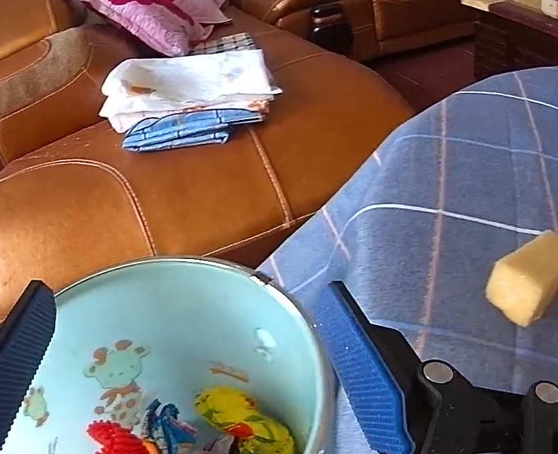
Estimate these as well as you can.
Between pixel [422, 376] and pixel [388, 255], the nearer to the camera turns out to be pixel [422, 376].
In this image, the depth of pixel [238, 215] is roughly 0.758 metres.
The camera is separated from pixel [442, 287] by 0.228 metres.
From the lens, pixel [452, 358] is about 0.192 metres away.
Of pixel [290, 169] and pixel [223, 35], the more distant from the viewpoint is pixel [223, 35].
